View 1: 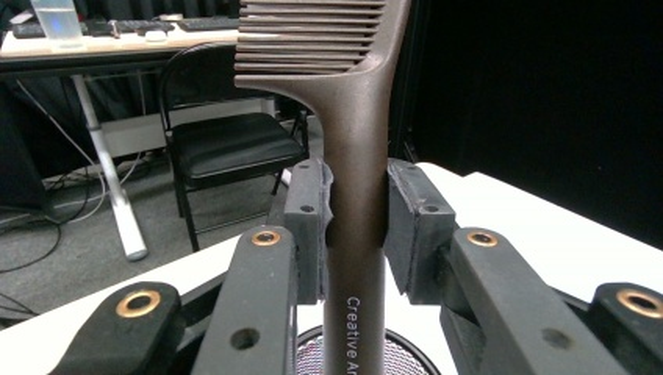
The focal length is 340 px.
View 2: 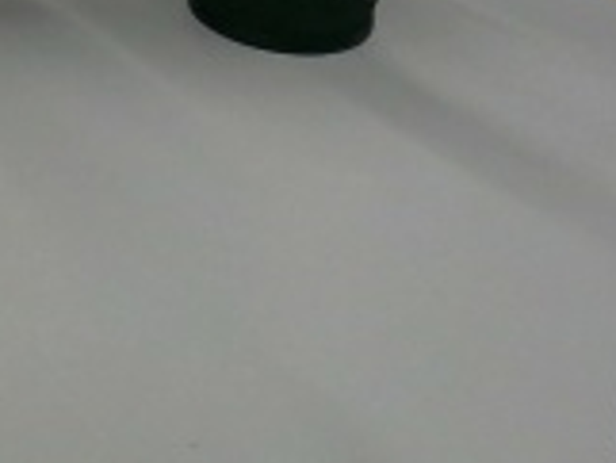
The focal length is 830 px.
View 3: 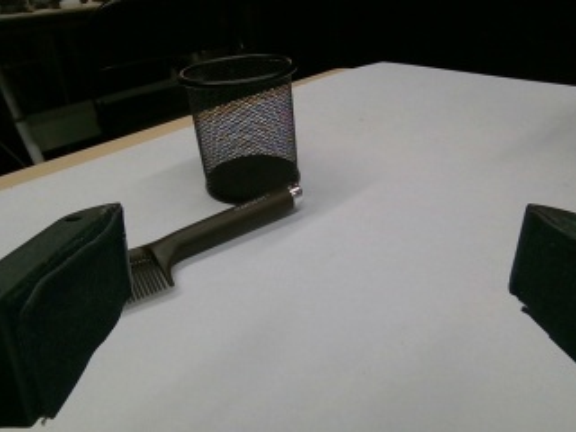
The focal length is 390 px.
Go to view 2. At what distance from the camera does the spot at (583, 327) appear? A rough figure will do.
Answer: 25 cm, roughly.
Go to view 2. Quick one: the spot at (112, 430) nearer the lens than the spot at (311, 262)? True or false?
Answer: true
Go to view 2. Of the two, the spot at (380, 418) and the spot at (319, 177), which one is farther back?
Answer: The spot at (319, 177) lies farther out.
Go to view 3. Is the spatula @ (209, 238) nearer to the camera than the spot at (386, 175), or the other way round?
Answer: The spatula @ (209, 238).
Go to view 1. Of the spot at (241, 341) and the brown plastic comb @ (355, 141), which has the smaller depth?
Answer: The spot at (241, 341), it seems.
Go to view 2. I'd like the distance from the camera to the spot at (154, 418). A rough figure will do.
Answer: Depth: 19 cm.
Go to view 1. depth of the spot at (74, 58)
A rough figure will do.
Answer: 73 cm or so.
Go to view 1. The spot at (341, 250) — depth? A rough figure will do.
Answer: 10 cm from the camera.
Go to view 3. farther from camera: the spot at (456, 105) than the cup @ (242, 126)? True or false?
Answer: true
